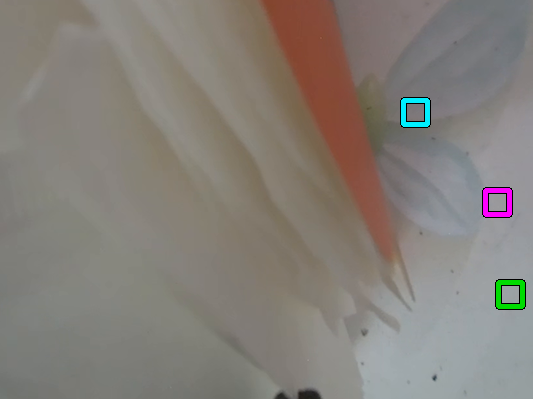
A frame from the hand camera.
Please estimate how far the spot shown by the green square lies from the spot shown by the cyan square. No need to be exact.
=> 7 cm.
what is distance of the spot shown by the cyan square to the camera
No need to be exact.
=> 15 cm.
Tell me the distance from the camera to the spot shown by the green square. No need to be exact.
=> 15 cm.
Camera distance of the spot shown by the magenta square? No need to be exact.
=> 15 cm.
